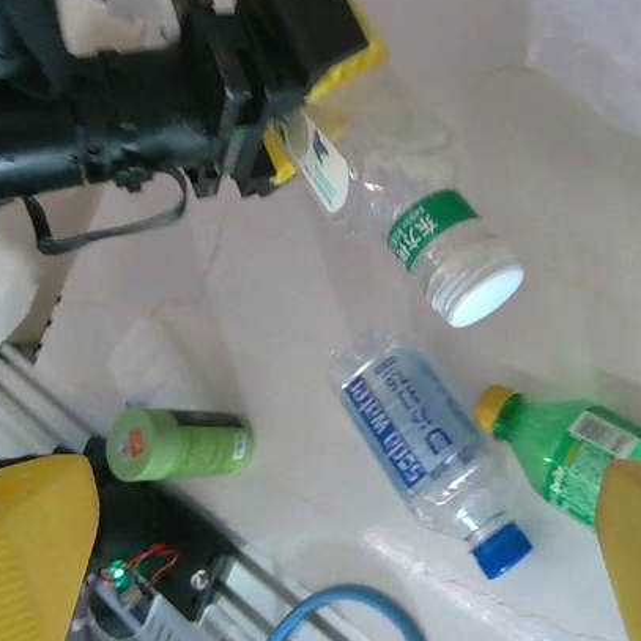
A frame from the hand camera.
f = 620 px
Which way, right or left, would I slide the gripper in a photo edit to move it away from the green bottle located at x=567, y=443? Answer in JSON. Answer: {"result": "left"}
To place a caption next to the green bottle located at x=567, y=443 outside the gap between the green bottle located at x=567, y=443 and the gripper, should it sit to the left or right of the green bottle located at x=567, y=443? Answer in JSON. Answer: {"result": "right"}
